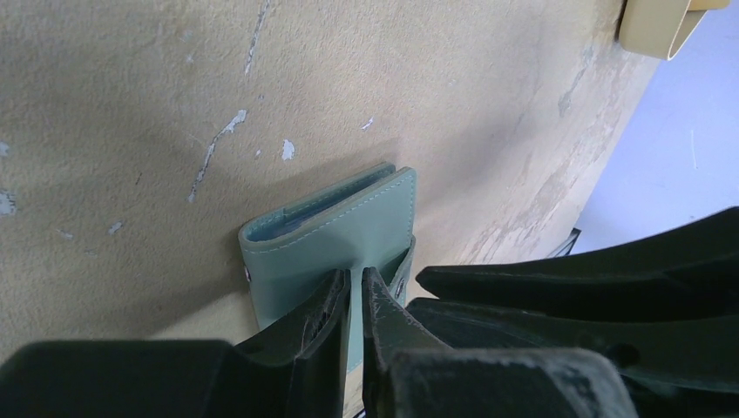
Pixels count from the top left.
Taking depth into account, the spot at (x=666, y=227) and the spot at (x=448, y=212) are 0.54 m apart.
Ranking the spot at (x=311, y=380) and the spot at (x=267, y=241) by depth, the farther comes out as the spot at (x=267, y=241).
In the real scene, the spot at (x=267, y=241) and the spot at (x=617, y=310) are separated by 0.13 m, point to point.
The spot at (x=666, y=227) sits 0.59 m from the camera.
The spot at (x=202, y=116) lies at roughly 0.10 m from the camera.
Between the spot at (x=160, y=28) and the spot at (x=202, y=116), the distance is 0.02 m.
As far as I can tell, the spot at (x=160, y=28) is 0.08 m from the camera.
